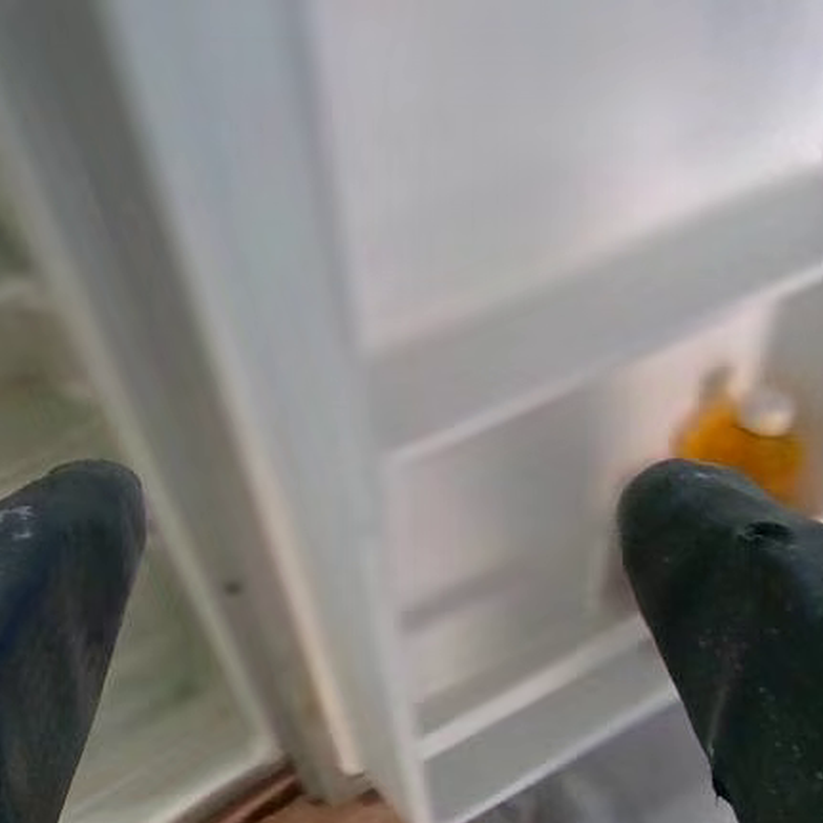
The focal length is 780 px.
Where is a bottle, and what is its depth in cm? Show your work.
Position in the image: (749, 438)
Opposite edges: (702, 411), (801, 455)
Apparent span = sqrt((801 - 702)^2 + (455 - 411)^2) = 108 px
True span ≈ 6.7 cm
Distance from the camera = focal length * true span / apparent span = 780 * 6.7 / 108 = 48.4 cm
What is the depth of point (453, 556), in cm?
48.5
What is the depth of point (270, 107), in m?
0.21
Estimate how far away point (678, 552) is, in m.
0.09
